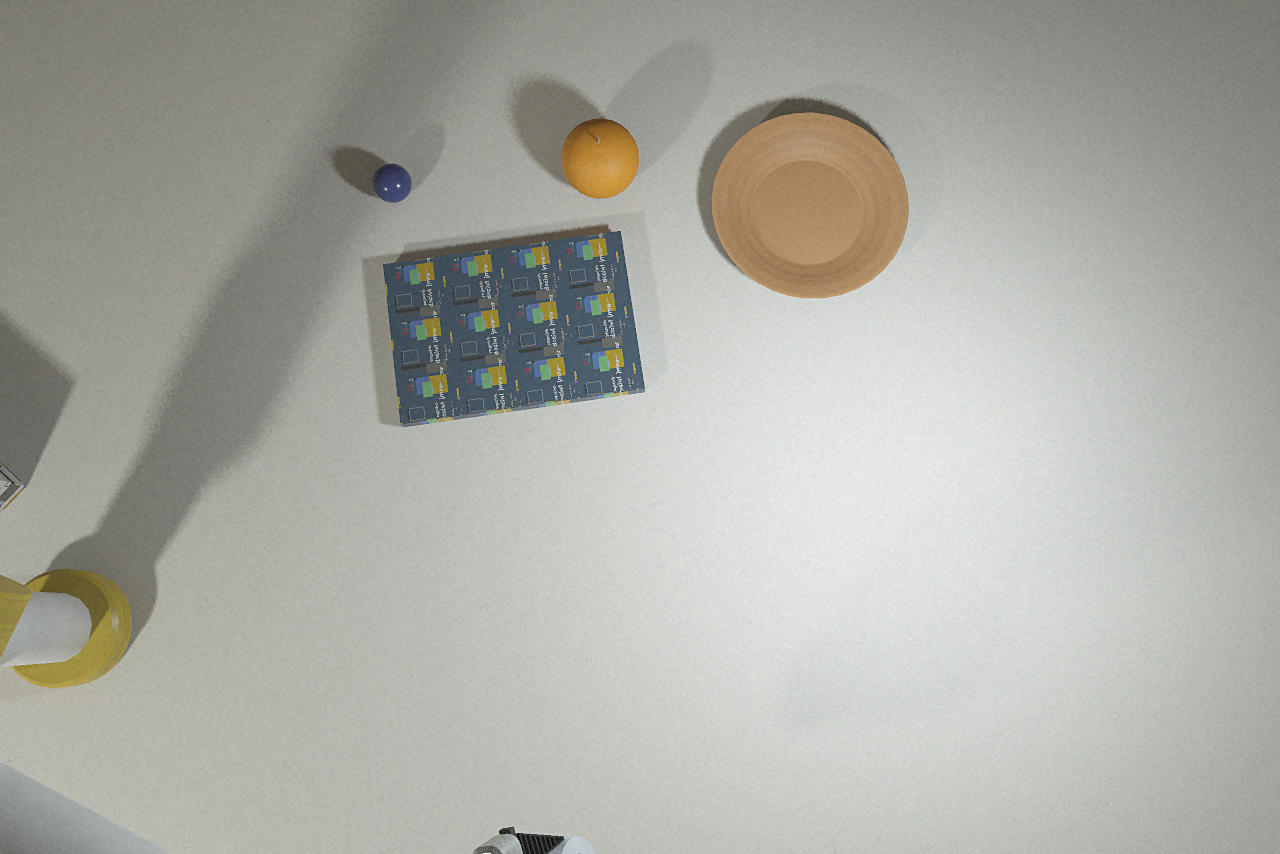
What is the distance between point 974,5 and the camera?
3.690ft

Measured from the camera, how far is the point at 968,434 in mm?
1039

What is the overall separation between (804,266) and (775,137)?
0.140 m

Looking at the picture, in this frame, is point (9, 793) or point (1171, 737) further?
point (1171, 737)

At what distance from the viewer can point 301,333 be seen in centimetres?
105.6

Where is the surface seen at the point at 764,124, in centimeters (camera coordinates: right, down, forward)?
(12.9, -31.3, 107.2)

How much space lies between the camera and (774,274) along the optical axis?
1053 millimetres

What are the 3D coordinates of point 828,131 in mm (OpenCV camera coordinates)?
(196, -308, 1078)

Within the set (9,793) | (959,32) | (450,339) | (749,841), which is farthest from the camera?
(959,32)

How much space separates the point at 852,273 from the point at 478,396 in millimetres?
397

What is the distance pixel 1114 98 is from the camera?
43.51 inches

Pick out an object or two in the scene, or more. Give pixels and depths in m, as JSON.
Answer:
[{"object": "ball", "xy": [392, 183], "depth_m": 1.046}, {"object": "plate", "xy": [810, 205], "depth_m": 1.078}]

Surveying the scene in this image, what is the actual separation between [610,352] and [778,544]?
0.829 feet

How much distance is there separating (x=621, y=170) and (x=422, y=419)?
315 millimetres

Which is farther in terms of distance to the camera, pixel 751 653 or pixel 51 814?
pixel 751 653

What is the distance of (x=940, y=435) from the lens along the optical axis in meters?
1.038

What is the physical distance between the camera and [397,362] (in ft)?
3.388

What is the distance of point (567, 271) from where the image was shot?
1.050 m
